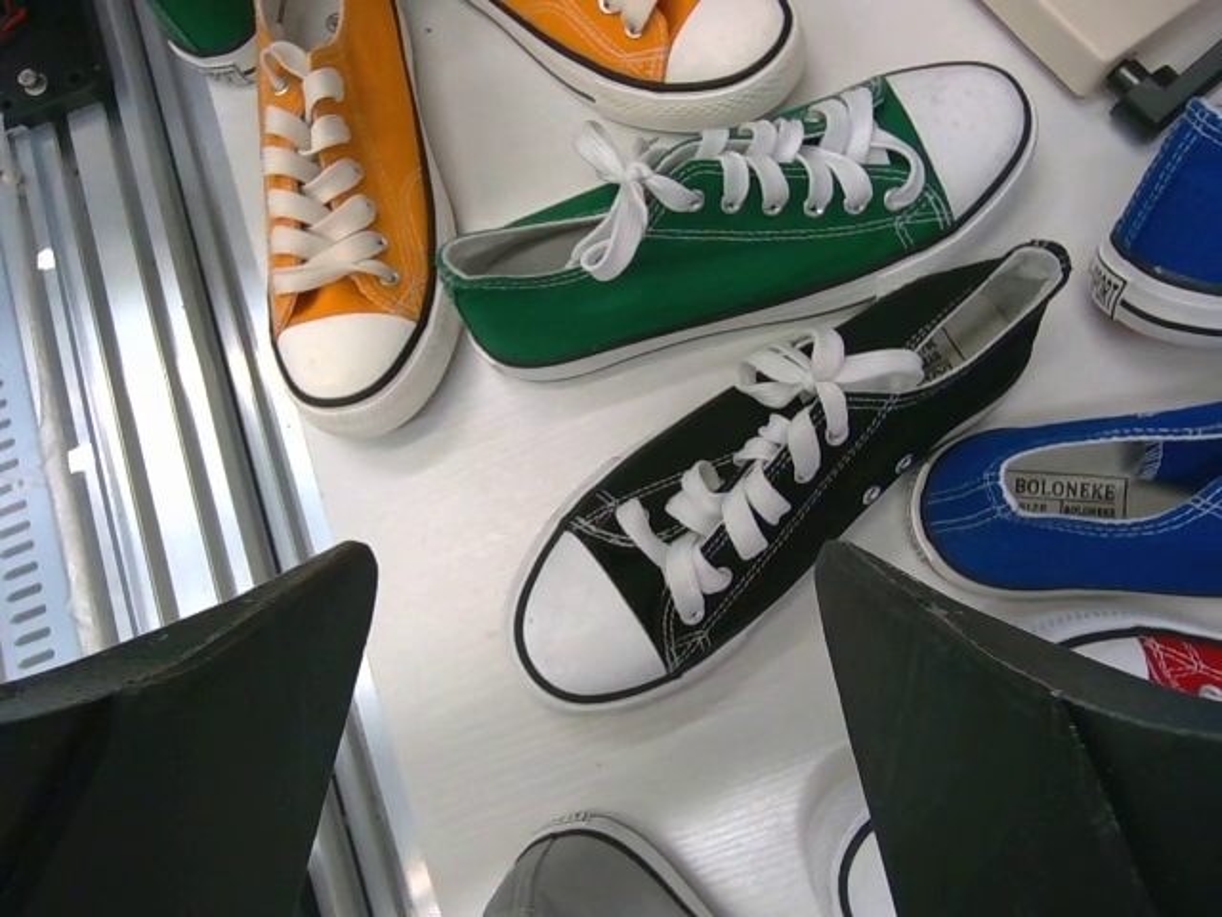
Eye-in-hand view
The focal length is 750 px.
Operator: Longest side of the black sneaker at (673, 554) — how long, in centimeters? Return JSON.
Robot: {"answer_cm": 24.4}
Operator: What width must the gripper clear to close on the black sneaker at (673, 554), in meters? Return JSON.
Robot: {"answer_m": 0.068}
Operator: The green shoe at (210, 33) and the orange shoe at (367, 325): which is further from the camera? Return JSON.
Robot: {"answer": "green shoe"}
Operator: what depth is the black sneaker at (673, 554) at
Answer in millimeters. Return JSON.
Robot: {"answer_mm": 276}
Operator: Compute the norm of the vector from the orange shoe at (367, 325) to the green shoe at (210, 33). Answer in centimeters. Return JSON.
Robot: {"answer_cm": 19.6}
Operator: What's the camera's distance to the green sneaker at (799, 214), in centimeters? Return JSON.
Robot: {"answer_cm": 30.1}
